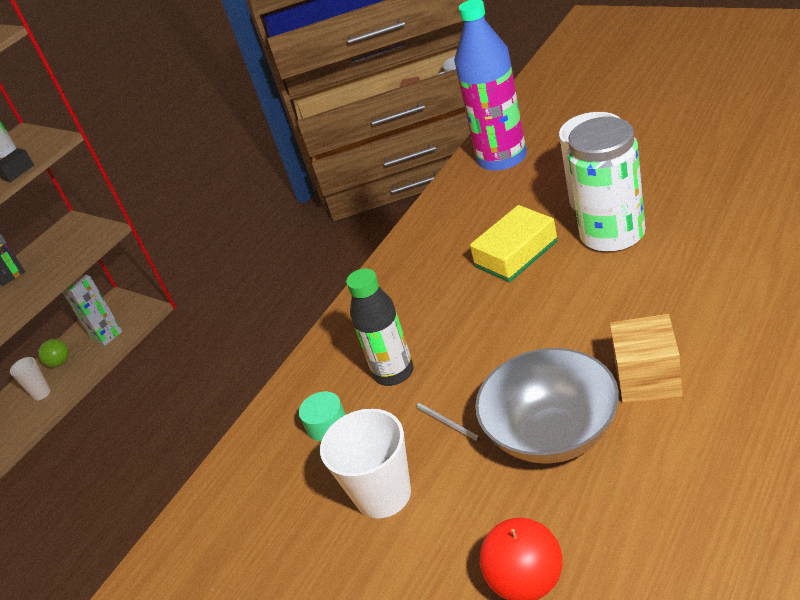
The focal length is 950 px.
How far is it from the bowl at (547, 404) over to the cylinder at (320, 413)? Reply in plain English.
About 22.9 cm apart.
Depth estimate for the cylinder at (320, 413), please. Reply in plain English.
The cylinder at (320, 413) sits about 97.1 cm away.
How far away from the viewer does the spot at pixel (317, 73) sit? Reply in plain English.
The camera is 253.2 cm from the spot at pixel (317, 73).
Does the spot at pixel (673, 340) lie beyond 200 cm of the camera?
No
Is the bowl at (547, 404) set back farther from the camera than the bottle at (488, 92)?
No
